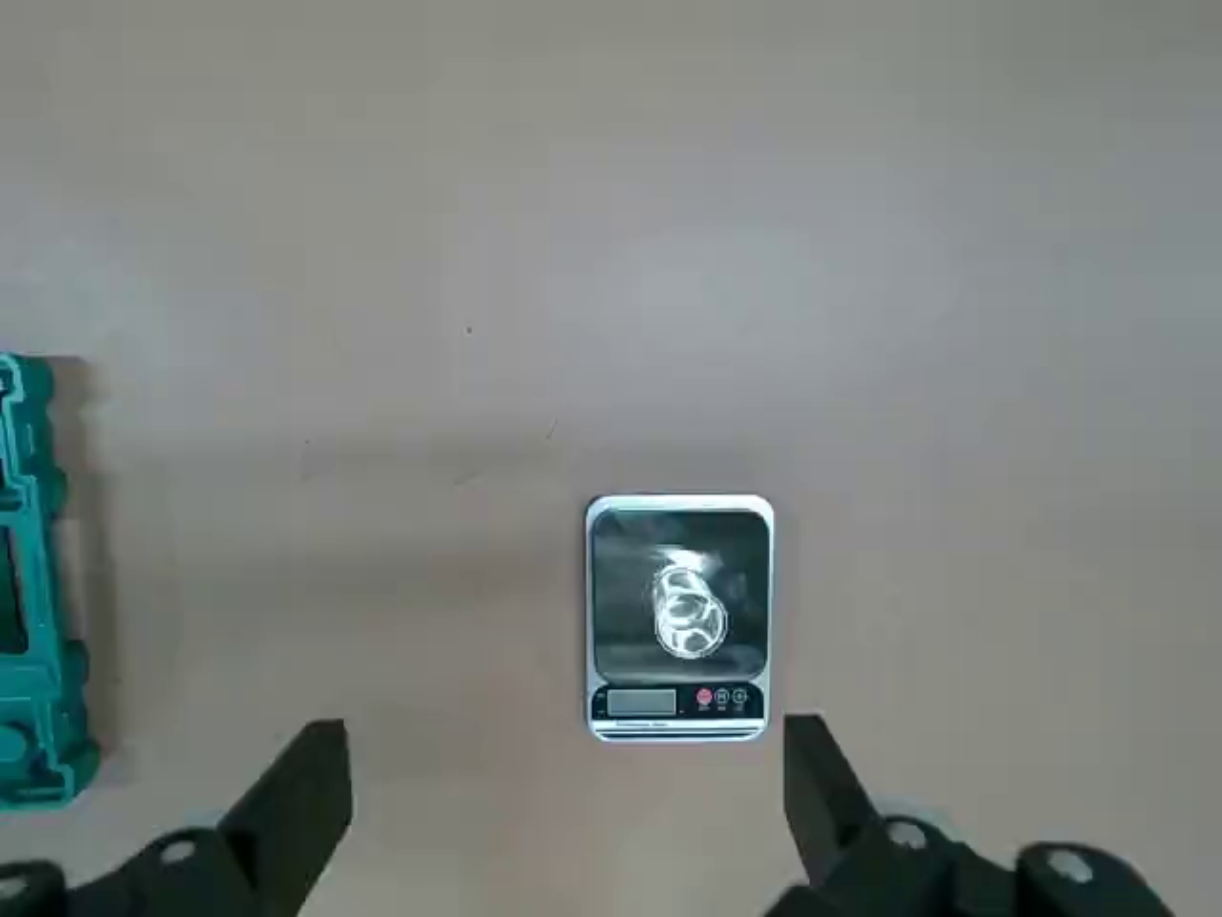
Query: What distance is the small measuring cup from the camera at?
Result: 56.9 cm
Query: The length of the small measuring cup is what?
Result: 7.5 cm
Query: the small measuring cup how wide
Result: 5.3 cm
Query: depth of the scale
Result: 59.1 cm
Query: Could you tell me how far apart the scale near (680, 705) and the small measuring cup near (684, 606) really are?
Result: 8.7 cm
